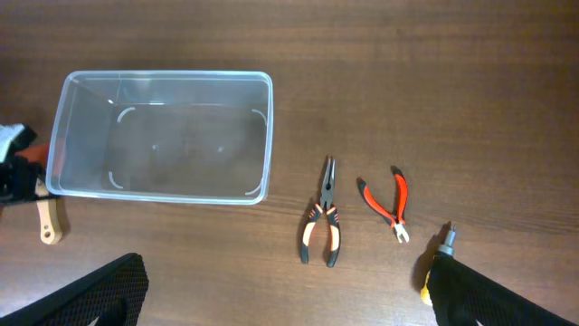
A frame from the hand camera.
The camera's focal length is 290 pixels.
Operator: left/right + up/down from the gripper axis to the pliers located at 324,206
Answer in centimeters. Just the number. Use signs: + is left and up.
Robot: (-5.7, -18.6)
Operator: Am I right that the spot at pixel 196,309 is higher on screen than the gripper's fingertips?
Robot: no
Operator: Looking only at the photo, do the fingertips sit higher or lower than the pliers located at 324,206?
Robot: lower
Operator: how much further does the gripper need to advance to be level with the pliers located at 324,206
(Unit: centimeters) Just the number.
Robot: 32.2
